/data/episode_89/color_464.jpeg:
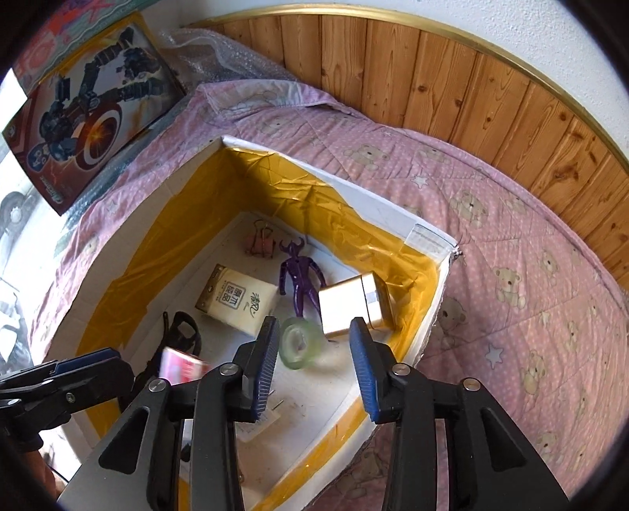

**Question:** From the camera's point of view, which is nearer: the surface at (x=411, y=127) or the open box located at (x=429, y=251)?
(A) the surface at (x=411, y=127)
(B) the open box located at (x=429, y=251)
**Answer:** B

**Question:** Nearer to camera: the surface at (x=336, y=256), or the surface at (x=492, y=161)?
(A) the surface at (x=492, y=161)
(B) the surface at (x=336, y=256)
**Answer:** B

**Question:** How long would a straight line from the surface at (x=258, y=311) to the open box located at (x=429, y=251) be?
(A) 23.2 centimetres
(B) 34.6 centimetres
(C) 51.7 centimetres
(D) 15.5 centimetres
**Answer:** D

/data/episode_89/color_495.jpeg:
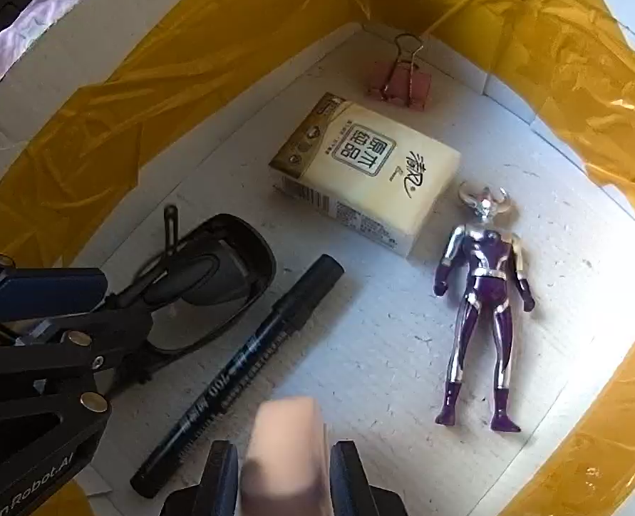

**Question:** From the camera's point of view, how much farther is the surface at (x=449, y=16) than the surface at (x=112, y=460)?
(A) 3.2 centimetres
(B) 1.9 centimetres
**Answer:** A

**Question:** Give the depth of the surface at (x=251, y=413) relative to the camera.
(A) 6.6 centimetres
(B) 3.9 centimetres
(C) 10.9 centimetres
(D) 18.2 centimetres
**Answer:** D

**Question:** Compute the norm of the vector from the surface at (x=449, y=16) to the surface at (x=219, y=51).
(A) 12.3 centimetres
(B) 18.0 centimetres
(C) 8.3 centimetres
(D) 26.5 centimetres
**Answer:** A

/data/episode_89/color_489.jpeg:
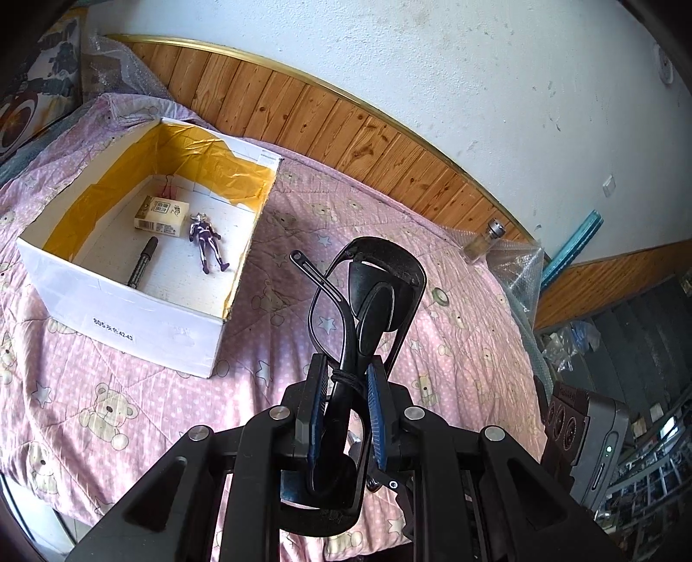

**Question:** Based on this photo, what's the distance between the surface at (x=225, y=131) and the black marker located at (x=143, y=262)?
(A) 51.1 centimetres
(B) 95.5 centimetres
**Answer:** A

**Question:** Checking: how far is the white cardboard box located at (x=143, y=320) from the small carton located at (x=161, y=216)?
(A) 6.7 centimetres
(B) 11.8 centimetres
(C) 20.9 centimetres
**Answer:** C

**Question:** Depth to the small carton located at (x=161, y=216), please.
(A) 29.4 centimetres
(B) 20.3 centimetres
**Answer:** A

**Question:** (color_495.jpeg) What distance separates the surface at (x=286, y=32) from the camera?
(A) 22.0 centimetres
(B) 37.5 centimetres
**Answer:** A

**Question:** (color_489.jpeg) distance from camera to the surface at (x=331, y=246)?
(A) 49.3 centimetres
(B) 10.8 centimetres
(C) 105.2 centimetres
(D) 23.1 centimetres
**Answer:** A

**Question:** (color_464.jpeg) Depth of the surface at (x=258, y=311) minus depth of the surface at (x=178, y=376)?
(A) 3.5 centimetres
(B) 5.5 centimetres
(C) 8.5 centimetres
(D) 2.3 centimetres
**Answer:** C

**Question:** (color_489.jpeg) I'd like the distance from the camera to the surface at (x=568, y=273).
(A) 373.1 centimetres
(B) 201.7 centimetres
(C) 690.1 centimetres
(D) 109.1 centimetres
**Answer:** D

